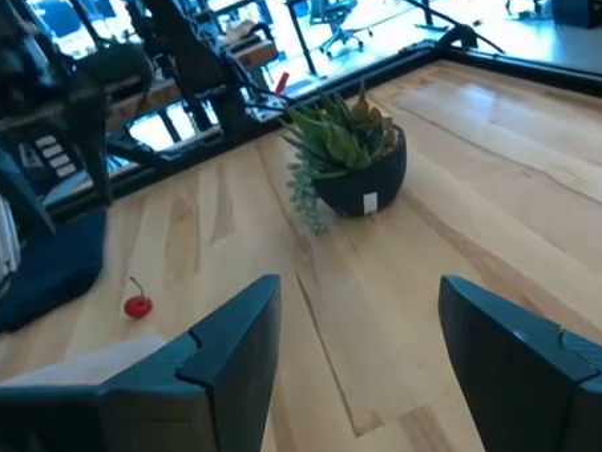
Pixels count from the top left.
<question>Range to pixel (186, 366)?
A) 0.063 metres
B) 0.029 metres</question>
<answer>A) 0.063 metres</answer>
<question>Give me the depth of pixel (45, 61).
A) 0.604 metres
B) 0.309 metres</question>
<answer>B) 0.309 metres</answer>
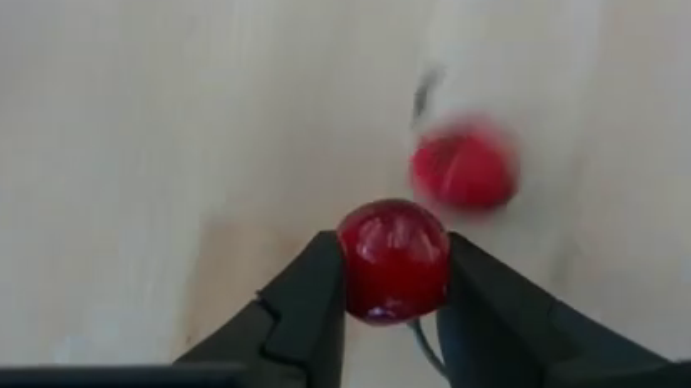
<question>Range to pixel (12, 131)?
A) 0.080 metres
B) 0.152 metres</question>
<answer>B) 0.152 metres</answer>
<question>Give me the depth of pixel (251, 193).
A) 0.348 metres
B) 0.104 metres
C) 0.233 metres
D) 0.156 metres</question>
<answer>D) 0.156 metres</answer>
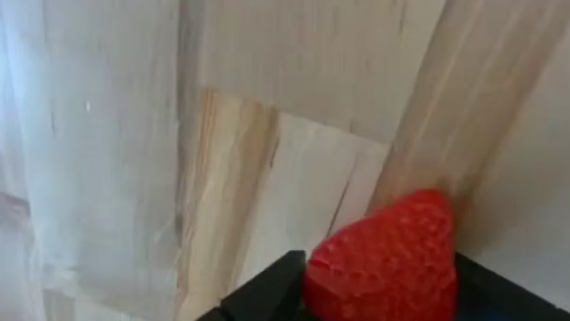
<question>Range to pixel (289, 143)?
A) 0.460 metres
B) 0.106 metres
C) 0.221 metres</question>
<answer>B) 0.106 metres</answer>
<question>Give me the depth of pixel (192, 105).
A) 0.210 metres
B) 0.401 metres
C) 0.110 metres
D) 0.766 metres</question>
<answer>C) 0.110 metres</answer>
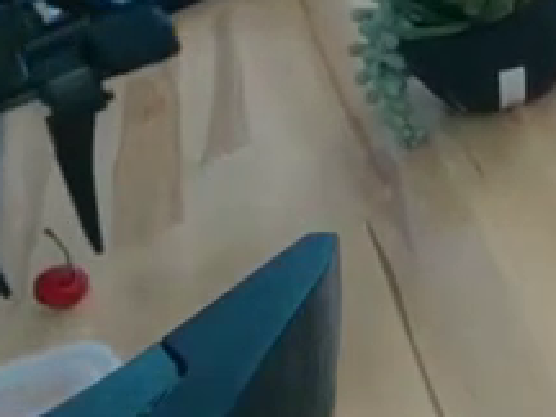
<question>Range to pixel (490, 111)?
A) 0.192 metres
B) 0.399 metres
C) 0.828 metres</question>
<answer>B) 0.399 metres</answer>
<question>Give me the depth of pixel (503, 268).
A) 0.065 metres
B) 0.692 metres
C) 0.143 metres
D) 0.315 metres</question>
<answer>D) 0.315 metres</answer>
